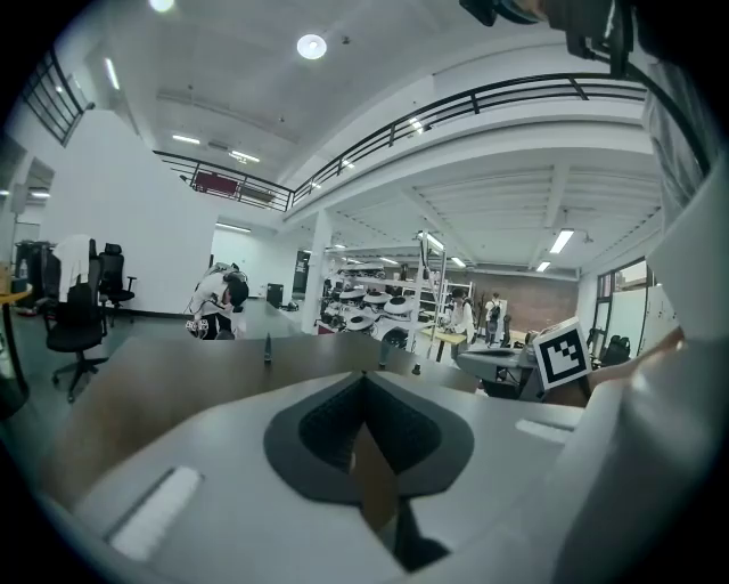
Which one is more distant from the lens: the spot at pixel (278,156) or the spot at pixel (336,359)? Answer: It's the spot at pixel (278,156).
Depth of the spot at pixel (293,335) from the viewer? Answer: The depth is 291 cm.
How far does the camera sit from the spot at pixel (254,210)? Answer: About 412 cm from the camera.
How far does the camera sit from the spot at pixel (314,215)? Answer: The camera is 345 cm from the spot at pixel (314,215).
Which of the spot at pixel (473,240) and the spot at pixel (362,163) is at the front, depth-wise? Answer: It's the spot at pixel (362,163).
